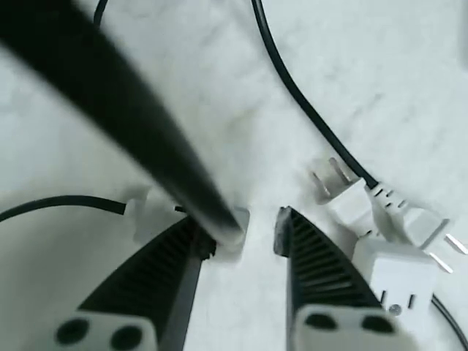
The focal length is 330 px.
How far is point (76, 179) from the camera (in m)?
0.160
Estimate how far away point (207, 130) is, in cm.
16.7
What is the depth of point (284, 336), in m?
0.159
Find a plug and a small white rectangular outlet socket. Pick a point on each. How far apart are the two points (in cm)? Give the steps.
Plug: pixel (348, 204), depth: about 15.6 cm
Small white rectangular outlet socket: pixel (400, 273), depth: about 13.8 cm
Offset in the image plane: about 3.2 cm
Depth offset = 15.6 - 13.8 = 1.8 cm
Total distance = sqrt(offset in the image plane^2 + depth offset^2) = sqrt(3.2^2 + 1.8^2) = 3.7 cm
